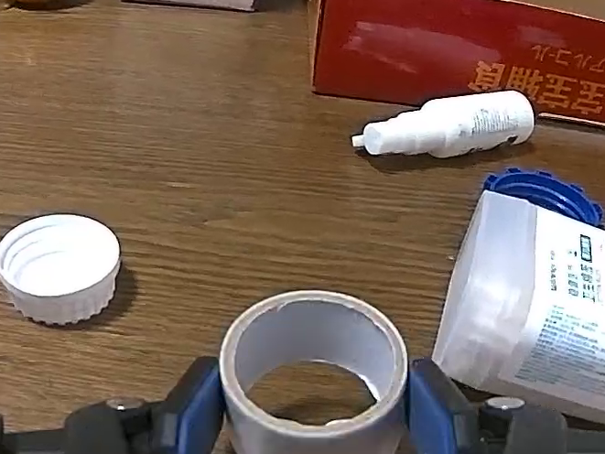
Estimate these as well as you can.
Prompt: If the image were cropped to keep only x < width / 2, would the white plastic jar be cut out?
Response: yes

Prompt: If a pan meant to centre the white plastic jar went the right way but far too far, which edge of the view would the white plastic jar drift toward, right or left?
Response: left

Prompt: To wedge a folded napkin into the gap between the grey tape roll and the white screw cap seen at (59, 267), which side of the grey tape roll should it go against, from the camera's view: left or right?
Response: left

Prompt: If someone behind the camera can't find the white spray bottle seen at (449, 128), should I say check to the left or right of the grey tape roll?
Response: right

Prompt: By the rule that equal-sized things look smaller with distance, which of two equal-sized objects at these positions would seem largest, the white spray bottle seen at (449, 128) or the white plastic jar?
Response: the white plastic jar

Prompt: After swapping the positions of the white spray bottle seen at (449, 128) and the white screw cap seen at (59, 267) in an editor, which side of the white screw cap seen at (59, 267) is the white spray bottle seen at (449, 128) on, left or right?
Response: left

